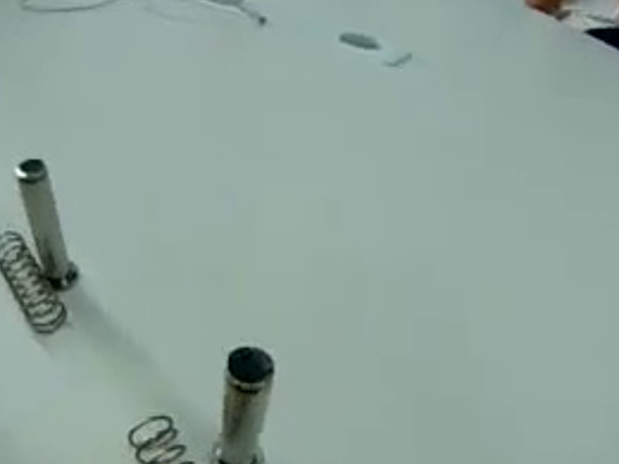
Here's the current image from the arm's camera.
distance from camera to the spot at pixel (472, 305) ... 22 cm.
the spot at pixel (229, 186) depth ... 25 cm.
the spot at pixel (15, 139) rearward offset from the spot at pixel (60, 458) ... 13 cm.
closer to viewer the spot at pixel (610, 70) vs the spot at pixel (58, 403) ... The spot at pixel (58, 403).
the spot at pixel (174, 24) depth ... 44 cm.
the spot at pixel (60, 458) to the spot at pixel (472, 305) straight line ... 18 cm.
